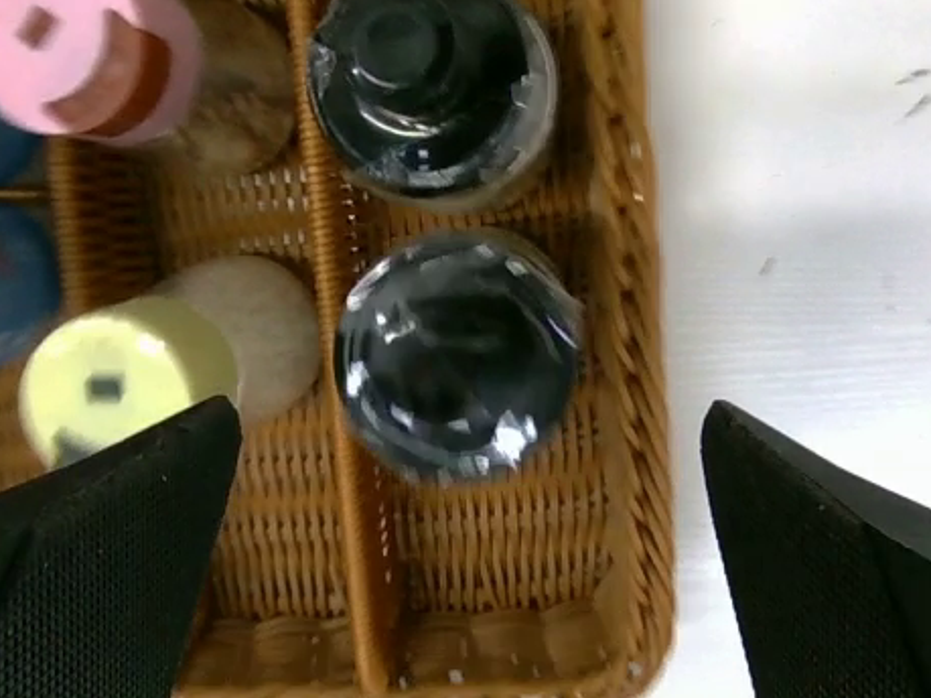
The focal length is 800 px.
how far is the wicker tray seen at (641, 506) away from the gripper tips
Answer: around 133 millimetres
